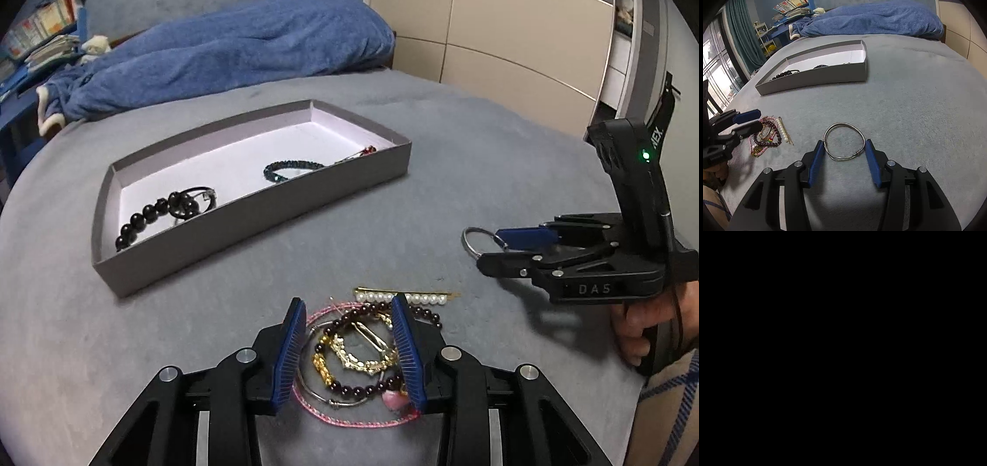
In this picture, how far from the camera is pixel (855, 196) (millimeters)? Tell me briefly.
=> The z-distance from the camera to pixel (855, 196) is 80 mm.
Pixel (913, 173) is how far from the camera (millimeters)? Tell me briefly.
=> In camera coordinates, pixel (913, 173) has a depth of 63 mm.
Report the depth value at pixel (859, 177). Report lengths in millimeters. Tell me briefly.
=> The z-distance from the camera to pixel (859, 177) is 92 mm.
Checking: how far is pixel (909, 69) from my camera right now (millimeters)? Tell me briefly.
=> The camera is separated from pixel (909, 69) by 200 mm.
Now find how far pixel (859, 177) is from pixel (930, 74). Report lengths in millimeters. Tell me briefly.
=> Pixel (930, 74) and pixel (859, 177) are 259 mm apart.
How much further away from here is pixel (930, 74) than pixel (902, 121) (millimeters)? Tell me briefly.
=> Measured from the camera, pixel (930, 74) sits behind pixel (902, 121) by 58 mm.
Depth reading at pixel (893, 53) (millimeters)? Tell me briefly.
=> Pixel (893, 53) has a depth from the camera of 270 mm.
